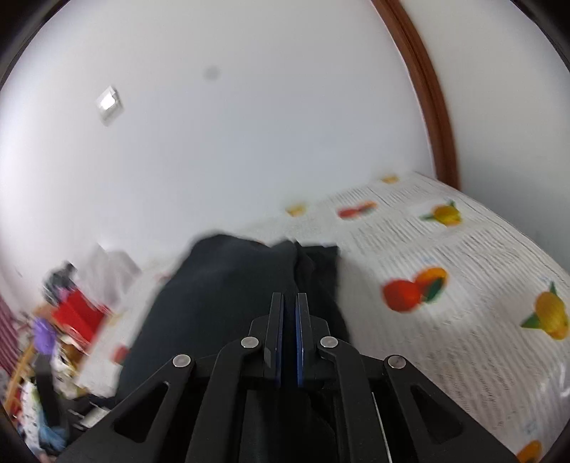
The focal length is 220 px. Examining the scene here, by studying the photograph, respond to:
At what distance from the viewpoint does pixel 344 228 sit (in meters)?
0.381

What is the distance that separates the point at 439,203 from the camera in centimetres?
32.8

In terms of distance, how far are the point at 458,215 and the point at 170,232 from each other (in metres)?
0.694

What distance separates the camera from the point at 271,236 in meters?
0.470

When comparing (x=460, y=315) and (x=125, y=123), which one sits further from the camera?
(x=125, y=123)

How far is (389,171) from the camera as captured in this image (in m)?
0.519

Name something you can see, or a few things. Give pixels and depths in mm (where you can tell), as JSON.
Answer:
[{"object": "dark garment", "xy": [228, 303]}, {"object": "table", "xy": [445, 321], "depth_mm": 166}]

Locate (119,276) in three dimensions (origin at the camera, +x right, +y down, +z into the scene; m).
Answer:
(-0.578, 0.113, 0.590)

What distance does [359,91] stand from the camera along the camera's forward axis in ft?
1.384

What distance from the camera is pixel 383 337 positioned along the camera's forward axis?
187 millimetres

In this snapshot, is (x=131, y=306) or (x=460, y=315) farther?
(x=131, y=306)

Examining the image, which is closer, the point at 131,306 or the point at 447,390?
the point at 447,390

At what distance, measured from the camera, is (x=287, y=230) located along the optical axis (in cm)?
46.0

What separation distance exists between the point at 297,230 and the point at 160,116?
46.2 centimetres

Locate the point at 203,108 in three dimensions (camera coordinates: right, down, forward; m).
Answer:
(-0.207, -0.324, 0.436)

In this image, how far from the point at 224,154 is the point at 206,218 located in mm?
180

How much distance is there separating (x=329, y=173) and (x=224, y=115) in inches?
11.51

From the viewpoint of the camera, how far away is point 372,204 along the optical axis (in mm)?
419
